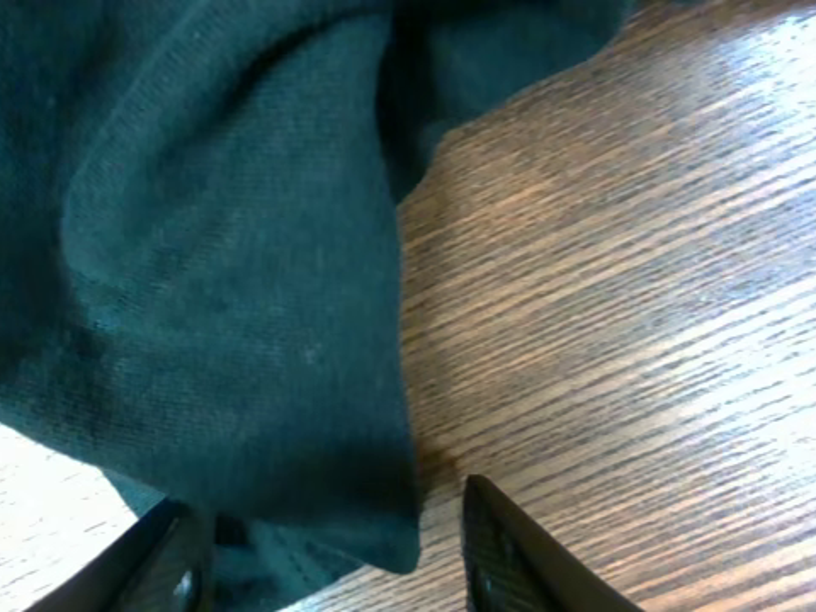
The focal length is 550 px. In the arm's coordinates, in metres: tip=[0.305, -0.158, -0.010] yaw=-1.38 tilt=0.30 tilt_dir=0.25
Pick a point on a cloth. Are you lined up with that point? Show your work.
Cloth: pixel (109, 175)
Going straight down, the gripper lands at: (335, 501)
Error right in the image ~ -0.030 m
Error up in the image ~ 0.054 m
Image right, in the arm's axes = (cos(yaw), sin(yaw)) = (cos(-1.38), sin(-1.38)) = (0.190, -0.982)
Image up, in the arm's axes = (-sin(yaw), cos(yaw)) = (0.982, 0.190)
Move = error right * image right + error up * image up = -0.030 * (0.190, -0.982) + 0.054 * (0.982, 0.190) = (0.047, 0.040) m
Goal = tip + move = (0.305, -0.158) + (0.047, 0.040) = (0.352, -0.118) m
Length of the move = sqrt(0.047**2 + 0.040**2) = 0.062 m
Lined up (within 0.02 m)? 0.062 >= 0.02, so no
